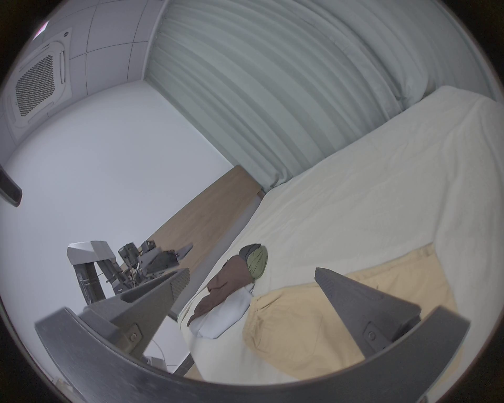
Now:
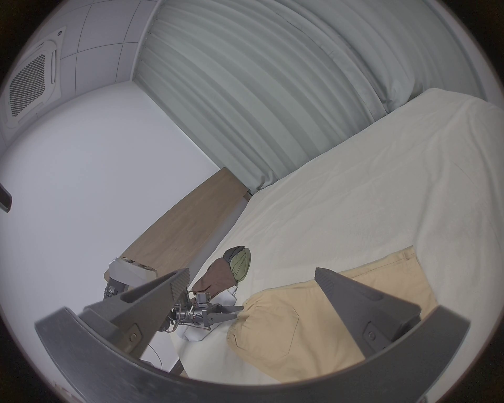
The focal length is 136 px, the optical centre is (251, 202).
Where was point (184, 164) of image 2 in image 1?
[198, 162]
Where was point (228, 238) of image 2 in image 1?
[243, 235]
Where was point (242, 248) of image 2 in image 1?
[259, 245]
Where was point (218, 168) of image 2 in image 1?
[232, 165]
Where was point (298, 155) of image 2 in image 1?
[313, 153]
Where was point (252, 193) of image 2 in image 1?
[266, 190]
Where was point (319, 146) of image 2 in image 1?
[335, 143]
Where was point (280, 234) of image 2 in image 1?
[298, 231]
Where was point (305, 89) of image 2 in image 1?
[320, 85]
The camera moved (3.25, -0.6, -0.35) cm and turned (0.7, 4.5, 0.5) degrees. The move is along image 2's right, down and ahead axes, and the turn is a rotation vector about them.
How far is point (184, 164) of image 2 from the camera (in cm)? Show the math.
In image 1: (198, 162)
Lens distortion: too large to triangulate
Depth by eye ~ 129.3 cm
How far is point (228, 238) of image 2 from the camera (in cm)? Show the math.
In image 1: (243, 235)
Lens distortion: small
Without the rotation = (243, 235) rotated by (-0.7, -4.5, -0.5) degrees = (232, 237)
Parallax in x = 232 - 228 = 4 px, too small to triangulate
Depth by eye ~ 101.8 cm
